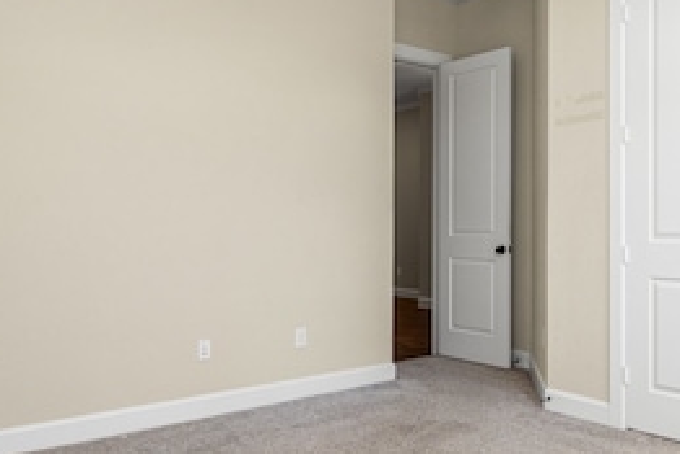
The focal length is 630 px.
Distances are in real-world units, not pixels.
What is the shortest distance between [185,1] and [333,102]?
42.5 inches

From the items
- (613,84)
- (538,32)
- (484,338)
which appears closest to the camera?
(613,84)

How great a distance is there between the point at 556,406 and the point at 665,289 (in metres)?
0.98

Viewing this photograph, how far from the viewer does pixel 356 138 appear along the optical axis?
4.36 m

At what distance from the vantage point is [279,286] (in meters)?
4.04

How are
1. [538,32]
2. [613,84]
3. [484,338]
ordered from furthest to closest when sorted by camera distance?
[484,338], [538,32], [613,84]

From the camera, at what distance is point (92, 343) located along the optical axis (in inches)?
136

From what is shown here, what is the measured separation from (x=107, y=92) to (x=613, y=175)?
272 centimetres

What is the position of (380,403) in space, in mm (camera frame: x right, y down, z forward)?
(283, 1090, 3869)

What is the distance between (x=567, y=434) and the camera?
316cm

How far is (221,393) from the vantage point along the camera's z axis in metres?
3.81

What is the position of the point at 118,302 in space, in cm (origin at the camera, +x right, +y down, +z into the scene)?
(-112, 40, 352)

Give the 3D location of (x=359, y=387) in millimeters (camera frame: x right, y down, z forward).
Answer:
(172, 1091, 4268)

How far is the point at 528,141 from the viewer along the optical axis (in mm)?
4590

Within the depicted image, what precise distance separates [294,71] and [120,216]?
1.40m

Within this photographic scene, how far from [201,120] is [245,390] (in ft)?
5.27

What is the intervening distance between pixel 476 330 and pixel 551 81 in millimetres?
2184

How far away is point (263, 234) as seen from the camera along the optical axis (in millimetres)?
3987

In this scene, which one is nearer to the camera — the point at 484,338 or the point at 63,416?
the point at 63,416

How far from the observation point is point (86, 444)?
3.34m

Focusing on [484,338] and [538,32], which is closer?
[538,32]

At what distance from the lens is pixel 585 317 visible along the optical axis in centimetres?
342

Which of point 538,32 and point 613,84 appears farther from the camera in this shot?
point 538,32
